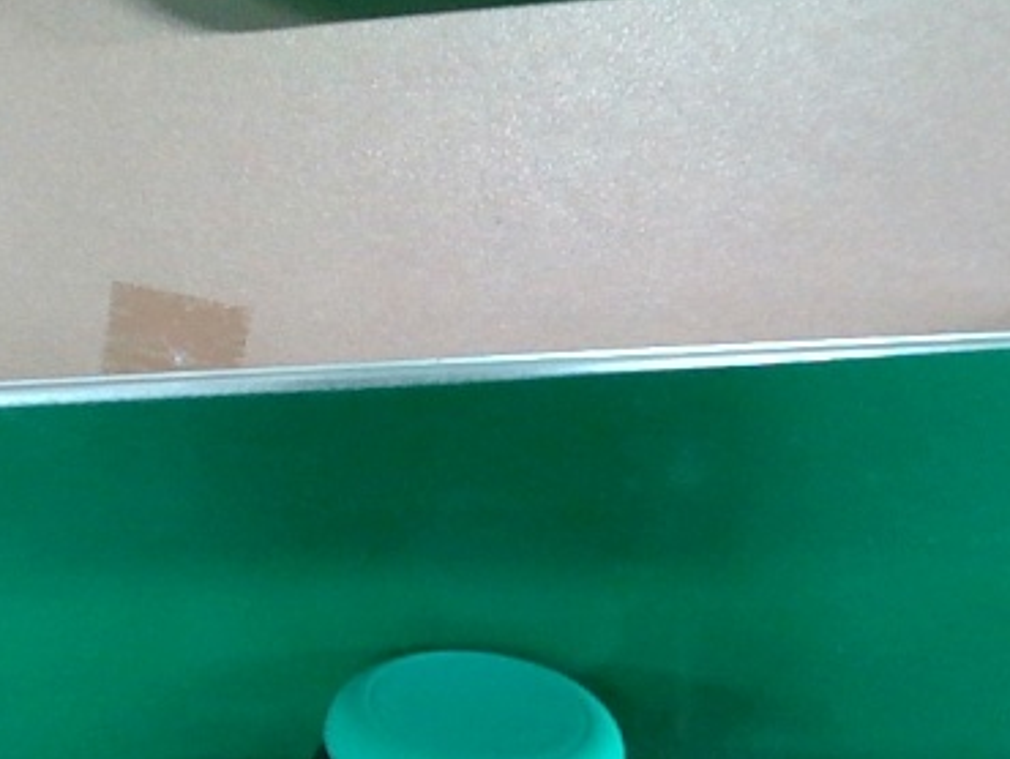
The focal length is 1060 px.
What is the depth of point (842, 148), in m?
0.207
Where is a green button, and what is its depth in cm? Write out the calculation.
Position in the image: (484, 749)
Edge pixels: (326, 748), (623, 748)
Apparent span = 623 - 326 = 297 px
Actual span ≈ 3.8 cm
Depth = focal length × actual span / apparent span = 1060 × 3.8 / 297 = 13.6 cm
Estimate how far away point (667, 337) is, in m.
0.215
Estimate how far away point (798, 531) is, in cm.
14.8
